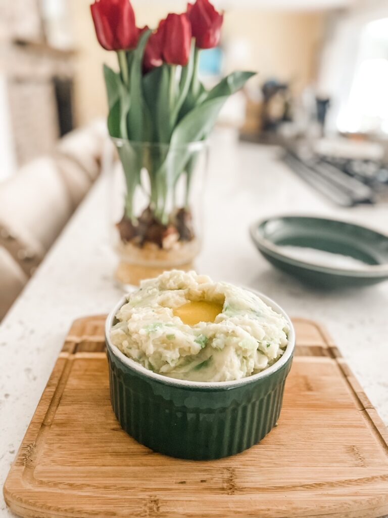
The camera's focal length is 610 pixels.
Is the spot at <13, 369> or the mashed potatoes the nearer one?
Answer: mashed potatoes
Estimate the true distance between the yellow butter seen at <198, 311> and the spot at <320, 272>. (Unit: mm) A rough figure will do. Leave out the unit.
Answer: 180
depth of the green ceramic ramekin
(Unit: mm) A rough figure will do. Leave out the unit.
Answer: 332
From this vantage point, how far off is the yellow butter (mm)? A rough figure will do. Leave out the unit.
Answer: 372
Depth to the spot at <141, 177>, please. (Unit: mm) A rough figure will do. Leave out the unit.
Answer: 514
